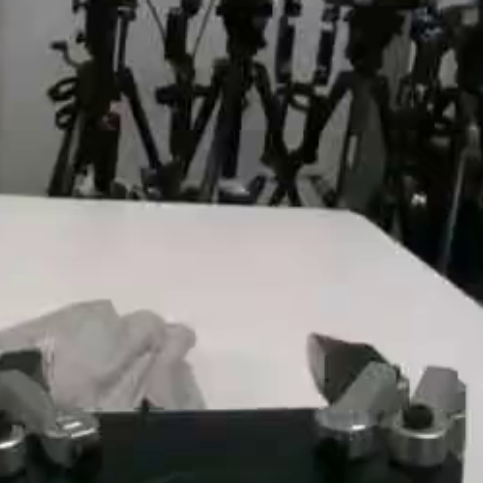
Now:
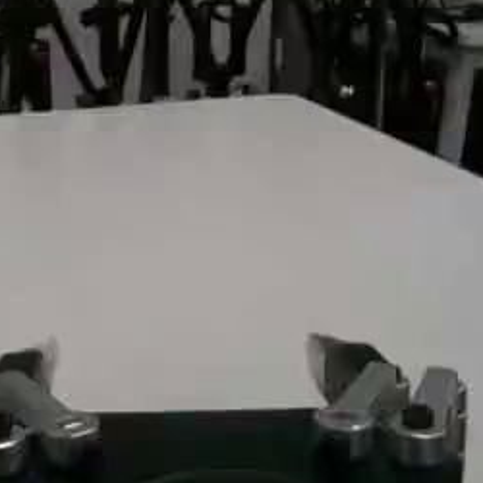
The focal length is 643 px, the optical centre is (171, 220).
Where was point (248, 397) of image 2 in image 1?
out of view
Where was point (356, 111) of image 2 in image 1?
[421, 225]
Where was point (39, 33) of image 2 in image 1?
[112, 107]
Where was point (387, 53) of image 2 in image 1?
[467, 159]
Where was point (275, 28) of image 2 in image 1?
[352, 123]
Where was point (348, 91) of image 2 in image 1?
[420, 199]
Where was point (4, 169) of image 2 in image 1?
[39, 263]
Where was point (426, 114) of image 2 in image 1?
out of view
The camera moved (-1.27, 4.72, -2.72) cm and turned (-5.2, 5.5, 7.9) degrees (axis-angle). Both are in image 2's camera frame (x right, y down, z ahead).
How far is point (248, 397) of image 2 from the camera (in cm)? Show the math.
Same point in image 1: out of view, so can't triangulate
Estimated depth ≈ 25.0 cm
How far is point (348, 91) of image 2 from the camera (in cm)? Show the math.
Same point in image 1: (420, 199)
Lens distortion: small
With the camera's turn undone = (420, 199) rotated by (5.2, -5.5, -7.9) degrees = (344, 113)
Shift in y = 113 − 91 = 22 px
Pixels from centre = 113 − 220 = -107 px
Depth = (focal length × move down − pixels from centre × move ahead) ÷ shift = (643 × 4.72 − (-107) × (-2.72)) ÷ 22 = (3034.96 − 291.04) ÷ 22 = 2743.92 ÷ 22 = 124.7 cm
